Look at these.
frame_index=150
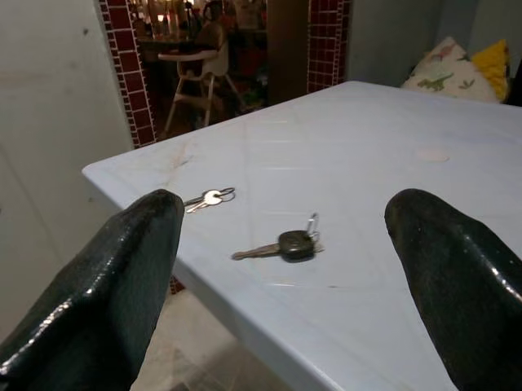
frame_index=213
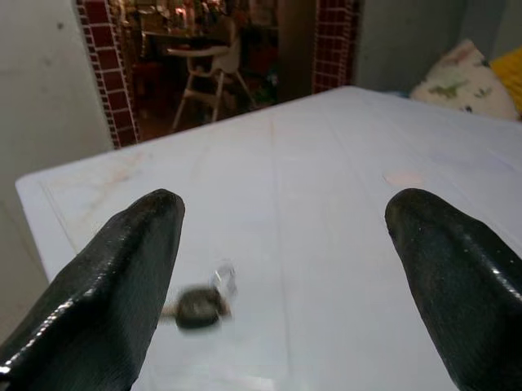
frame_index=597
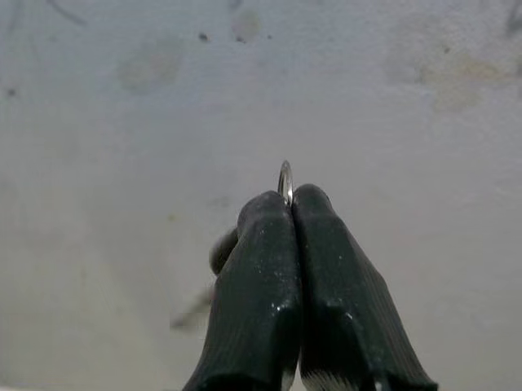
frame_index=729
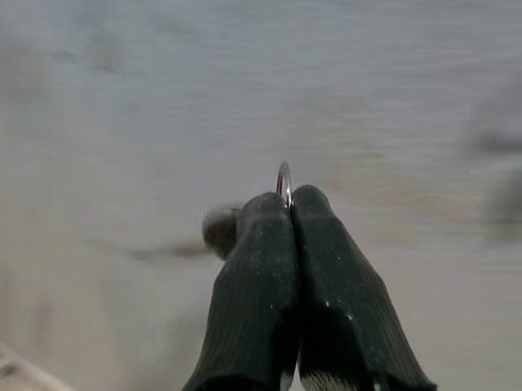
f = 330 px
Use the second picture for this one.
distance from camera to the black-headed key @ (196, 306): 251 millimeters.
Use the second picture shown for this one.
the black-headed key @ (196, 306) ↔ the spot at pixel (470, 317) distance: 216 millimeters.
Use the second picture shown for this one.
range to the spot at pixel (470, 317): 65 millimeters.
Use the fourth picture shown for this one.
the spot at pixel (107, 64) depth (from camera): 216 millimeters.
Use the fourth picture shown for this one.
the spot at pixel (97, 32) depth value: 206 millimeters.
